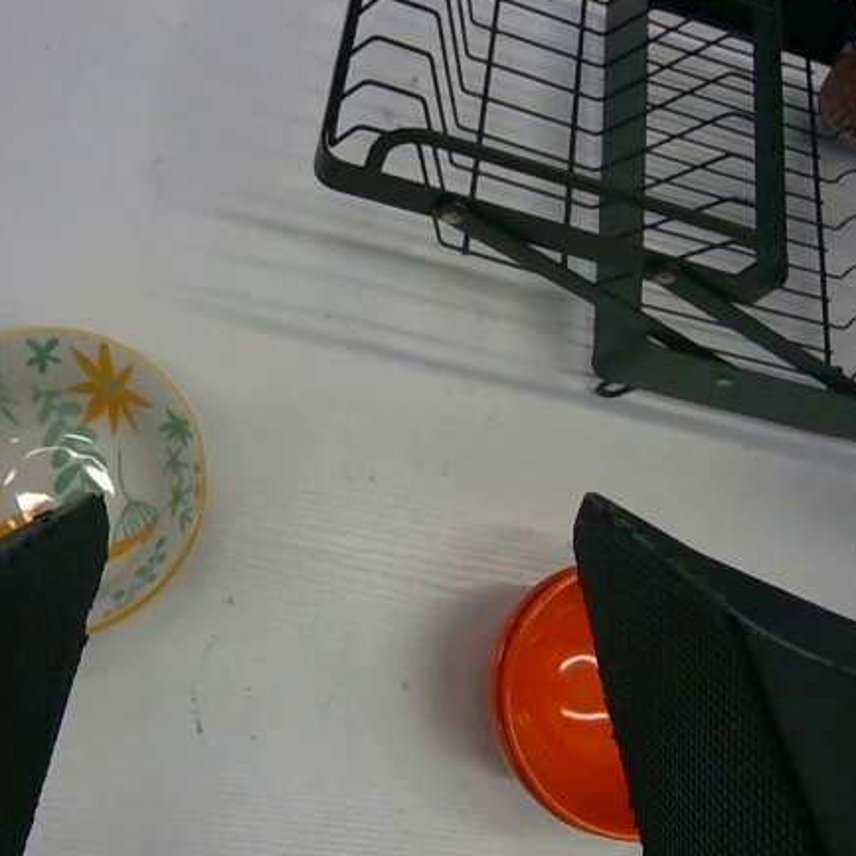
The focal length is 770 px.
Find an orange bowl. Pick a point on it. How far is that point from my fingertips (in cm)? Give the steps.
Where the fingertips would meet: pixel (331, 547), depth: about 14.8 cm
Orange bowl: pixel (548, 708), depth: about 34.3 cm
Forward = object depth - fingertip depth = 34.3 - 14.8 = 19.5 cm
Right of the fingertips: about 8.6 cm
Down from the fingertips: about 10.5 cm
Distance = sqrt(forward^2 + right^2 + down^2) = sqrt(19.5^2 + 8.6^2 + 10.5^2) = 23.8 cm
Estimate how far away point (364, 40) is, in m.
0.46
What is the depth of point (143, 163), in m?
0.41
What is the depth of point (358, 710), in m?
0.36
